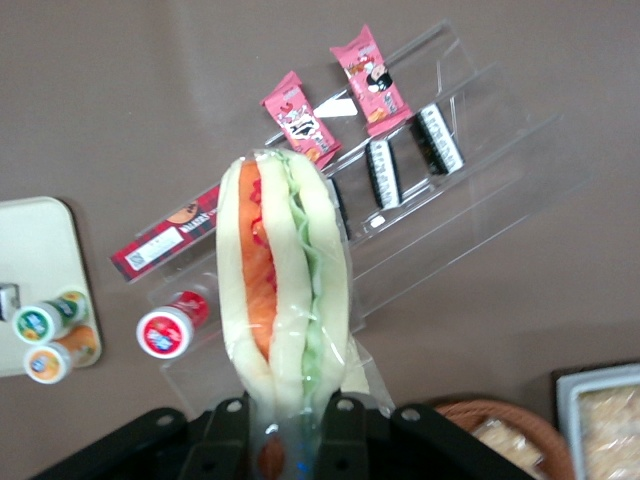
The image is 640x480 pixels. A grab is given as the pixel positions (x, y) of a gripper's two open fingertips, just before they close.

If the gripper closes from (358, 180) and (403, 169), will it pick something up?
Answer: Yes

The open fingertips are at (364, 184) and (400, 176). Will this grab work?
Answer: Yes

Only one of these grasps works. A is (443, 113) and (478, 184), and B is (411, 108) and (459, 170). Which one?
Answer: B

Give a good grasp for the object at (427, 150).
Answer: [[412, 152], [453, 131]]

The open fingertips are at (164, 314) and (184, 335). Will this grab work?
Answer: No

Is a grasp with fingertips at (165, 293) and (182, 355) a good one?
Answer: Yes

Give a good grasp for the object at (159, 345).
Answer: [[151, 301], [197, 349]]

